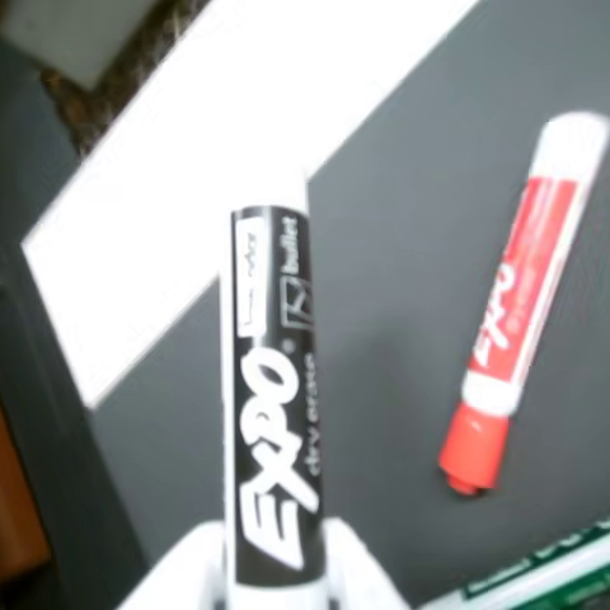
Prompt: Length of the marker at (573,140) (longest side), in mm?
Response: 121 millimetres

